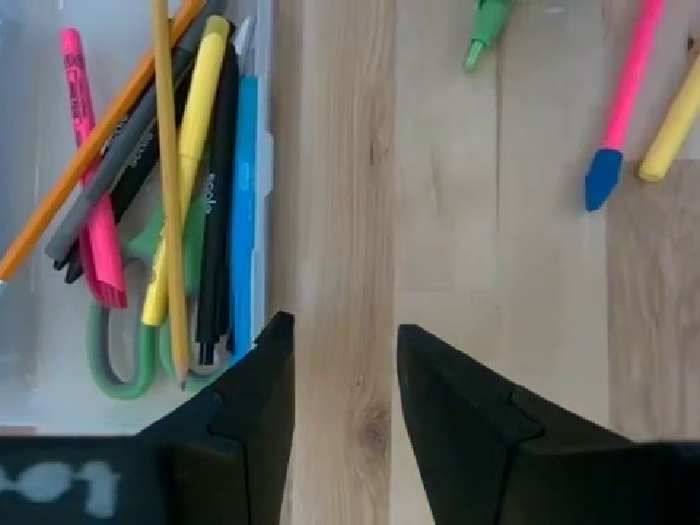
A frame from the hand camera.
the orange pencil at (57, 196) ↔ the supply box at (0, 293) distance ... 5 cm
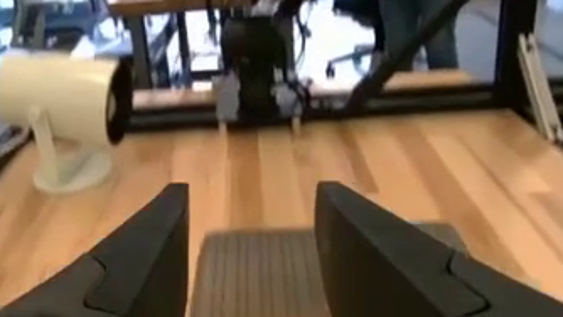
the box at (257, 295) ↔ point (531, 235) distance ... 30 cm
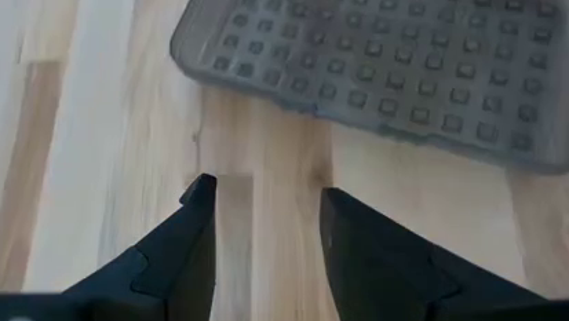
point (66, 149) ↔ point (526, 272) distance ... 26 cm
